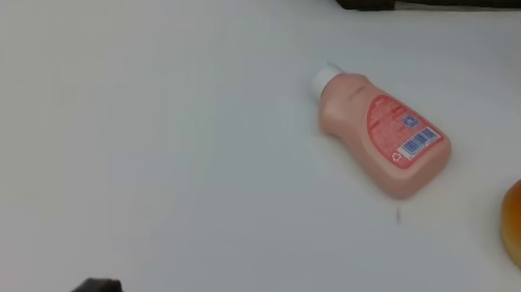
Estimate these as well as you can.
To grasp the pink bottle near <400, 148>, the gripper must open about 0.047 metres.
